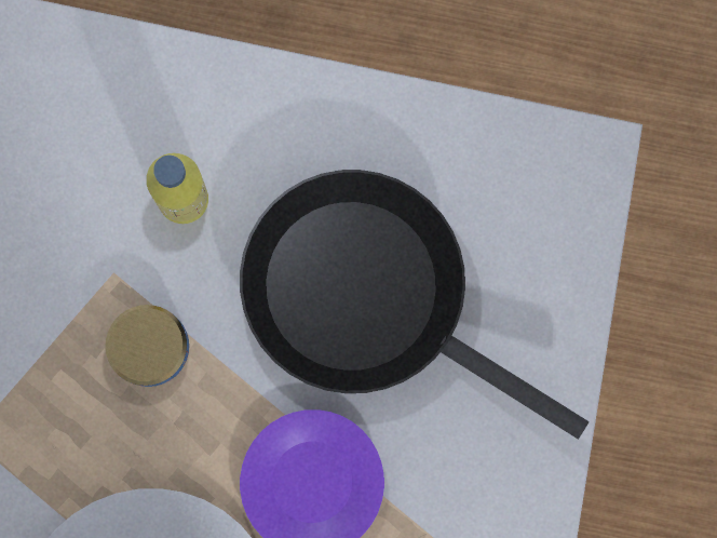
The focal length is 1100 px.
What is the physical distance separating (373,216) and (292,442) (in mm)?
262

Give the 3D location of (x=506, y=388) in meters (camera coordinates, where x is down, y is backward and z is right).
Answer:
(0.124, -1.146, 0.154)

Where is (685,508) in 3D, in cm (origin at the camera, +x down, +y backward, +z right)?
(45.6, -210.0, 62.2)

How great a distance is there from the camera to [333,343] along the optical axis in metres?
1.197

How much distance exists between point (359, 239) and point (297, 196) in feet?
0.279

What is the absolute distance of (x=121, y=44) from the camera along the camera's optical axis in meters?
1.238

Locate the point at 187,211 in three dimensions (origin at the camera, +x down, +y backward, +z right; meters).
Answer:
(-0.060, -1.154, -0.179)

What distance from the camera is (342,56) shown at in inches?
86.51

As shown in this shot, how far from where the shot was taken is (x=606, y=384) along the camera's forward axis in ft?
6.979

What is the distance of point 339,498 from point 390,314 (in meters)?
0.204

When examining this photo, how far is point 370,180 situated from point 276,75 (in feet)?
0.556

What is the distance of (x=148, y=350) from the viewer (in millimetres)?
1154

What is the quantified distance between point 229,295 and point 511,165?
347mm

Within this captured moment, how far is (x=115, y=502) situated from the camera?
1.142m

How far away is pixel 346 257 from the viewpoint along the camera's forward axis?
1212mm

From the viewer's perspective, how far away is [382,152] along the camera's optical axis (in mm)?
1236

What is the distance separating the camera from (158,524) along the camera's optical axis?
1.153 metres

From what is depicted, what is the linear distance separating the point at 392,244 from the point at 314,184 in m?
0.110
